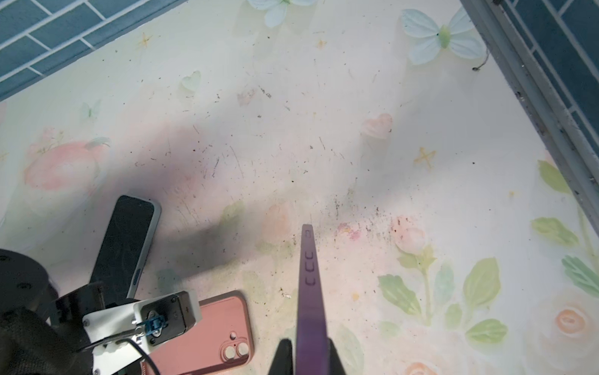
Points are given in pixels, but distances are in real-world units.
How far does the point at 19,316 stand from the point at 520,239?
0.411 meters

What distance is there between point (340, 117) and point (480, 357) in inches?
11.63

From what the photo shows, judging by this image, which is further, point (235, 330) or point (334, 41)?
point (334, 41)

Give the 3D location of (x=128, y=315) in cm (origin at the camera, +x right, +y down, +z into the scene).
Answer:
(-14.5, 10.2, 21.1)

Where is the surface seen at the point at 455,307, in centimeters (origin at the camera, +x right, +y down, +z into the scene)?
(16.6, 12.0, 26.3)

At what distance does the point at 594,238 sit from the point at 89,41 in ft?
2.658

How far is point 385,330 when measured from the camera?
270 mm

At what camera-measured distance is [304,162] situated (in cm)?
34.3

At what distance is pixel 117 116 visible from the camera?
0.439 m

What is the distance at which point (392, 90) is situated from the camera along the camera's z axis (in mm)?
341

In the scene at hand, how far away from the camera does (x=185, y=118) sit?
1.330 feet

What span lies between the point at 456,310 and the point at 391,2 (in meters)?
0.383

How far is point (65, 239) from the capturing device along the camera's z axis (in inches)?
15.75

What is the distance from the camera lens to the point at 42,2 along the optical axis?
44.4 centimetres

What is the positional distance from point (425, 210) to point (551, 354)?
0.560ft

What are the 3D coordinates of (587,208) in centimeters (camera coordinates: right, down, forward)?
(30.3, 2.0, 26.3)

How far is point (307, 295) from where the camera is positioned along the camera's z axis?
0.273 feet

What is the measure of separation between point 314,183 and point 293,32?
0.226 metres

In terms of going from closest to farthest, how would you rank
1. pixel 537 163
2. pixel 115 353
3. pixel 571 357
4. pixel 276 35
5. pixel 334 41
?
pixel 115 353 < pixel 571 357 < pixel 537 163 < pixel 334 41 < pixel 276 35

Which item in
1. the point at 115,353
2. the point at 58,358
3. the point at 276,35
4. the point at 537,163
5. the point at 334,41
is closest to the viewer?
the point at 58,358

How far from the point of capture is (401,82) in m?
0.341

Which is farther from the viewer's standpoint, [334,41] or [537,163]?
[334,41]

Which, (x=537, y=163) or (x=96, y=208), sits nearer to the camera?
(x=537, y=163)
